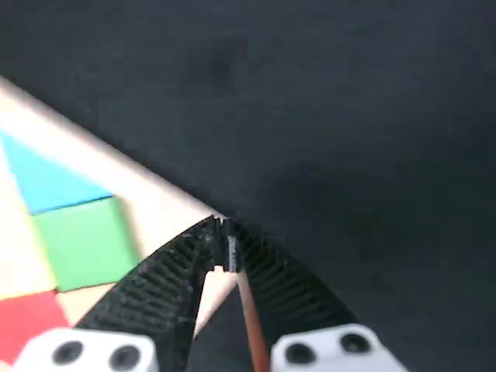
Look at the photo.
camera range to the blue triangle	13.7 cm
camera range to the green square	14.4 cm
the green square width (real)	3.6 cm
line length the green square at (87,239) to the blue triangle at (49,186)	2.6 cm
